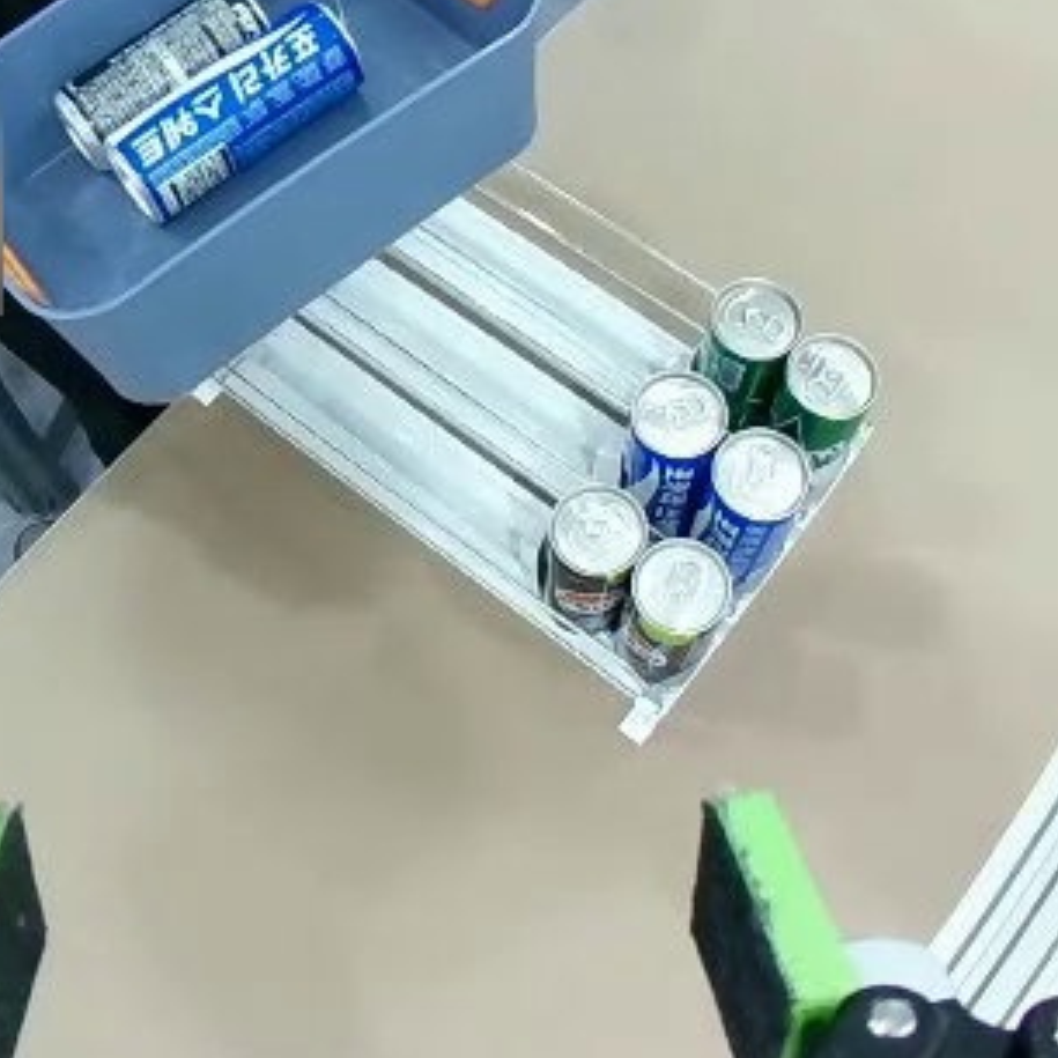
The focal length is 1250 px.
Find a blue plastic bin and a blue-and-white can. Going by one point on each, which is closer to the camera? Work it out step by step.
Blue plastic bin: at (161, 303), depth ≈ 52.8 cm
Blue-and-white can: at (300, 71), depth ≈ 60.4 cm
Depths: 52.8 < 60.4
Closer: blue plastic bin
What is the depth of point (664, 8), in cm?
94.1
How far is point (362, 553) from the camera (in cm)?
78.2
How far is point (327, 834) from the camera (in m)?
0.712
